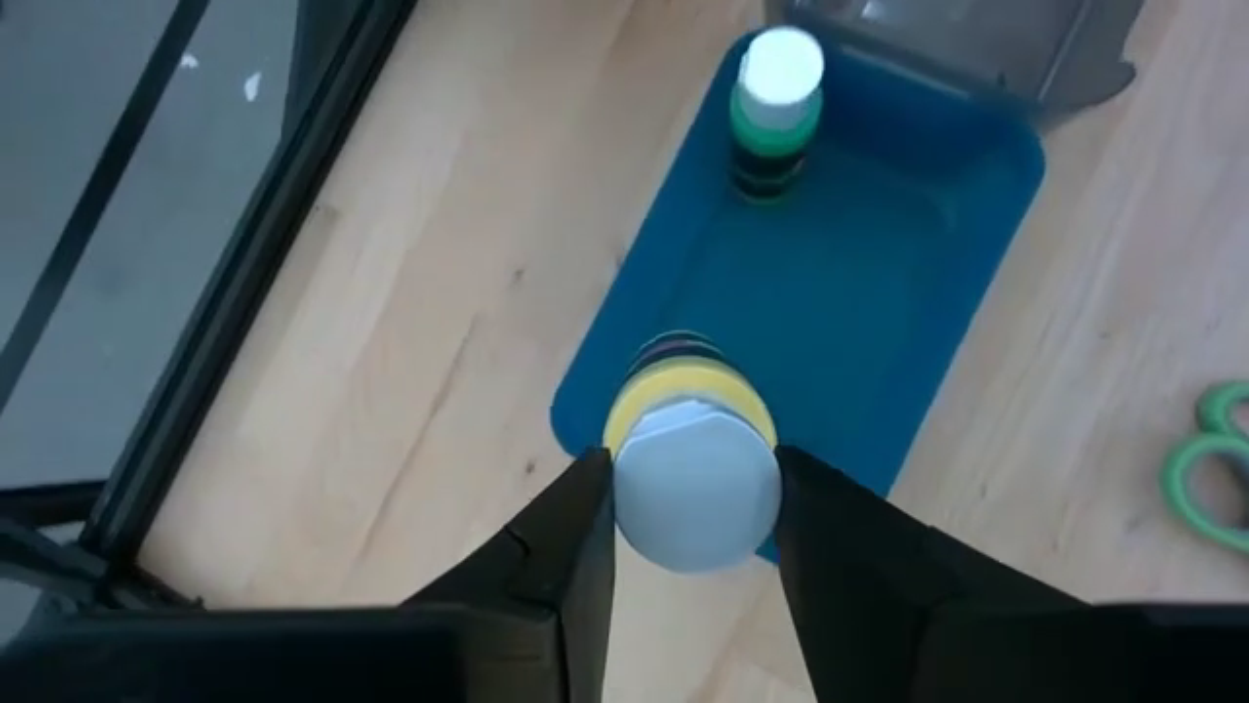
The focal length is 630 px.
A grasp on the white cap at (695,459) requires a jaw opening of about 24 millimeters.
